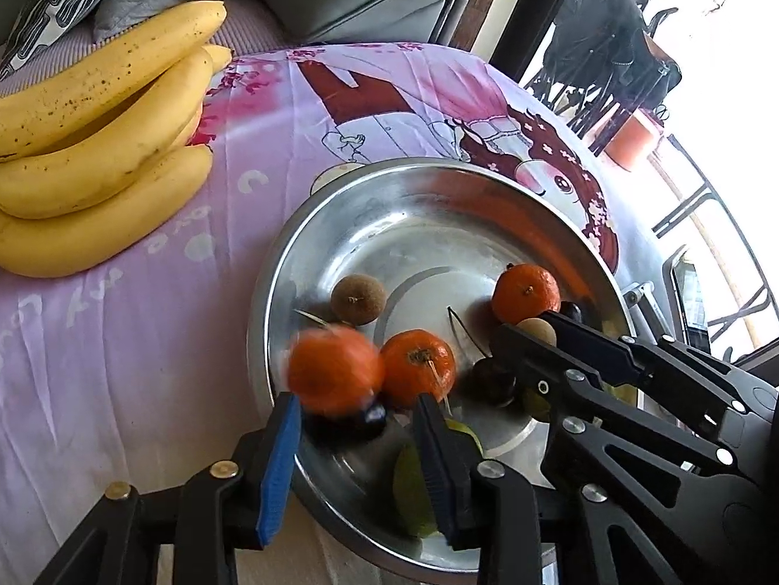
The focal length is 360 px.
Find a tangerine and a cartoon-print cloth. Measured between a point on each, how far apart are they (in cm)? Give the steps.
Tangerine: pixel (333, 367), depth ≈ 12.8 cm
Cartoon-print cloth: pixel (71, 385), depth ≈ 14.2 cm
Offset across the image ≈ 14.3 cm
Depth offset = 14.2 - 12.8 = 1.4 cm
Straight-line distance = √(offset across the image² + depth offset²) = √(14.3² + 1.4²) = 14.4 cm
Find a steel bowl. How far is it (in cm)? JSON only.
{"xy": [435, 229], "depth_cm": 22.2}
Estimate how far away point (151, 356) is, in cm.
15.9
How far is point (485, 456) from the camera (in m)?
0.17
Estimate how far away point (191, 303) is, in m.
0.17
